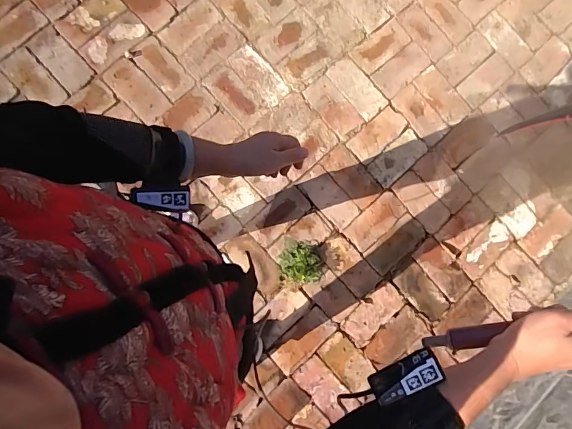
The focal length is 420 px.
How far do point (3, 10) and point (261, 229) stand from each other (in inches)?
47.57

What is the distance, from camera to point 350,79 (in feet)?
5.414

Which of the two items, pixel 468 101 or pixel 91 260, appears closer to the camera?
pixel 91 260

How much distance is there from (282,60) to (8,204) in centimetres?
149.5

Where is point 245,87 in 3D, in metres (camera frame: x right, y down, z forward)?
(-0.153, -0.479, 1.598)

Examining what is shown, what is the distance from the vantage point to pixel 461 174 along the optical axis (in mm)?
1667

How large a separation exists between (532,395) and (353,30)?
4.803ft

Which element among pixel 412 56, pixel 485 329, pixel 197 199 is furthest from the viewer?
pixel 412 56

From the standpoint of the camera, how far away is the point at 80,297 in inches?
9.93

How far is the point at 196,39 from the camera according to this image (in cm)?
157.8

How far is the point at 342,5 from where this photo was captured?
1.685 metres

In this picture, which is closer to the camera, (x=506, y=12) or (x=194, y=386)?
(x=194, y=386)

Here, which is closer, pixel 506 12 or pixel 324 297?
pixel 324 297

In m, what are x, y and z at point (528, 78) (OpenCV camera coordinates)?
(1.003, -0.562, 1.746)

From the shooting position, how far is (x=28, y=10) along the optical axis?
1514mm

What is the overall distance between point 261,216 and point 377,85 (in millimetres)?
693

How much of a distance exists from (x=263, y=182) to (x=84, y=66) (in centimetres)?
77.4

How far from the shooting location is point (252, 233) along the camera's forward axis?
61.44 inches

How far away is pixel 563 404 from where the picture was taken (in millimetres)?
1288

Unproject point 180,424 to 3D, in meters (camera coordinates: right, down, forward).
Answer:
(-0.065, 0.129, 0.258)

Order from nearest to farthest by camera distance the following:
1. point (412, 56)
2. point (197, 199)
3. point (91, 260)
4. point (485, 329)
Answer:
point (91, 260), point (485, 329), point (197, 199), point (412, 56)

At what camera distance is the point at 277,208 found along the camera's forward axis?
62.33 inches

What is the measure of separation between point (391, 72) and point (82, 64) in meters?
1.166
